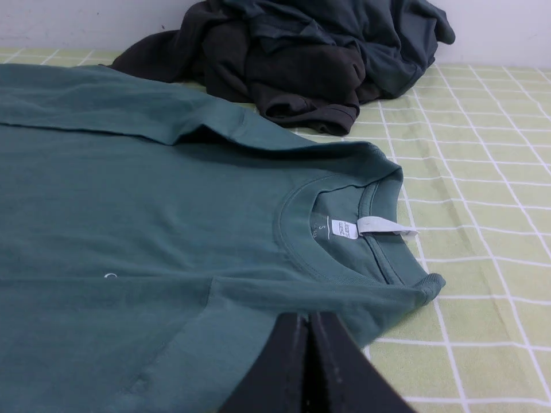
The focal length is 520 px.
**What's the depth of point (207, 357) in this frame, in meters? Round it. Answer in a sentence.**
Point (207, 357) lies at roughly 0.28 m from the camera.

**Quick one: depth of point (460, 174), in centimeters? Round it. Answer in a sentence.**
The estimated depth of point (460, 174) from the camera is 48 cm.

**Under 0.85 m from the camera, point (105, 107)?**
Yes

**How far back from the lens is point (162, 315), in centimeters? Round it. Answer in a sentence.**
In this image, the depth of point (162, 315) is roughly 31 cm.

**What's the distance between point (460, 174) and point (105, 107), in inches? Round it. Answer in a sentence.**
A string stretched from point (460, 174) to point (105, 107) would measure 14 in.

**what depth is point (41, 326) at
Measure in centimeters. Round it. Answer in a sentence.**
The camera sees point (41, 326) at a depth of 30 cm.

